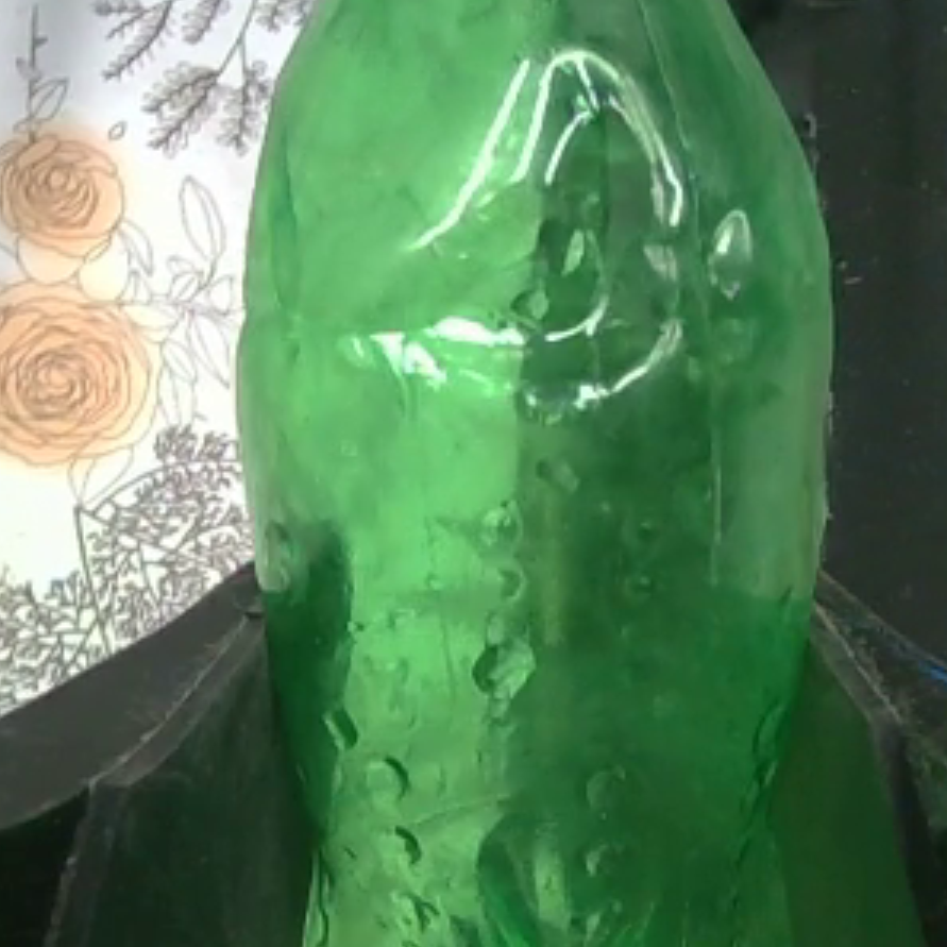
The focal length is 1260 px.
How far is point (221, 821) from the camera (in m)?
0.10
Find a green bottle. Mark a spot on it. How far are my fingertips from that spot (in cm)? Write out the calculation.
Where the fingertips would meet: pixel (550, 568), depth ≈ 14.9 cm
Green bottle: pixel (534, 355), depth ≈ 9.5 cm
Forward = object depth − fingertip depth = 9.5 − 14.9 = -5.4 cm
Right of the fingertips ≈ -0.1 cm
Down from the fingertips ≈ -2.3 cm
Total distance = √(forward² + right² + down²) = √((-5.4)² + (-0.1)² + (-2.3)²) = 5.9 cm
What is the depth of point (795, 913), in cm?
12.1
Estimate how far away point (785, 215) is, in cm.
10.4
